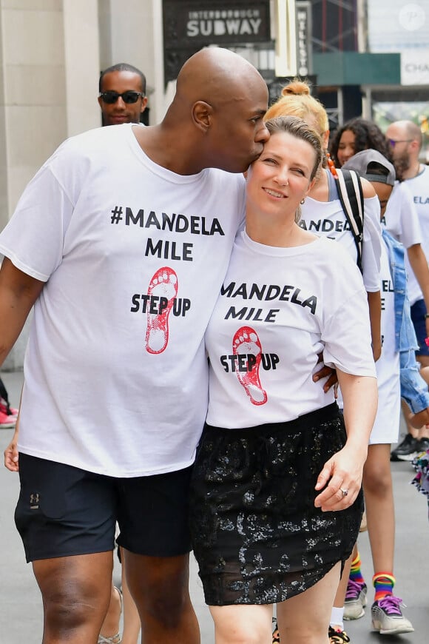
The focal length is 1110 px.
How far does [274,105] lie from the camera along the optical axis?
3.94 m

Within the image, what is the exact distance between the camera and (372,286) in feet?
13.6

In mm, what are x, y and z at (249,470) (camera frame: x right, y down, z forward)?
(101, 428, 3193)

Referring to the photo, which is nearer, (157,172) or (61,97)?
(157,172)

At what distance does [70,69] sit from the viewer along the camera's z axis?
12.2 m

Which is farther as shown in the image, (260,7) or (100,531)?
(260,7)

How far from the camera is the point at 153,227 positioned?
3139mm

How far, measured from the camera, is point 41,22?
1230cm

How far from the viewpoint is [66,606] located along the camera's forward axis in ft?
10.0

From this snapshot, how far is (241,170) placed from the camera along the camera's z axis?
319 cm

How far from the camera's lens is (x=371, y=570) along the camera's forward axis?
18.5ft

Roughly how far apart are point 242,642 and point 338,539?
0.44 m

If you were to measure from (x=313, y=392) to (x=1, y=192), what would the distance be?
31.8ft

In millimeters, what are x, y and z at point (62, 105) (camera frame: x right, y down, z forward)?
(-1695, -2412, 12336)

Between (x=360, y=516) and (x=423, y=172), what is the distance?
206 inches

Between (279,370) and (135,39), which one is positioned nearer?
(279,370)

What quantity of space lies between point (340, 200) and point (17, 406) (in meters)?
6.97

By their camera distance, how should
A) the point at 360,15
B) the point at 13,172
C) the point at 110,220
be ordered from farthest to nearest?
the point at 360,15 → the point at 13,172 → the point at 110,220

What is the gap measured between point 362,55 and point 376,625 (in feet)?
108

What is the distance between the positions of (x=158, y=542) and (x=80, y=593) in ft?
1.22

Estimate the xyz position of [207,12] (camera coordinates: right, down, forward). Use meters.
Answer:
(-0.09, -3.77, 13.49)

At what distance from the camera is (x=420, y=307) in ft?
26.0

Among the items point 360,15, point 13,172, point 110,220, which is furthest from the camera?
point 360,15
